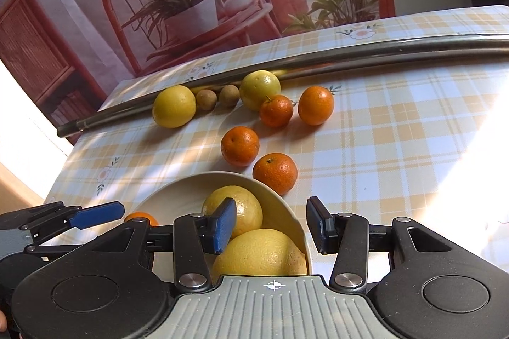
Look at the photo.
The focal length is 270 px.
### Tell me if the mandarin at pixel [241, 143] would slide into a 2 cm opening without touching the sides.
nope

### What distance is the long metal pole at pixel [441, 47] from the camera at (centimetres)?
25

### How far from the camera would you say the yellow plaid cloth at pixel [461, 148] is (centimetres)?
19

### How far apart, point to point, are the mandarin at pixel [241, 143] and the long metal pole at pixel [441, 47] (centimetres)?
25

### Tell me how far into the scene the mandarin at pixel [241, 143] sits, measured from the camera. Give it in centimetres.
24

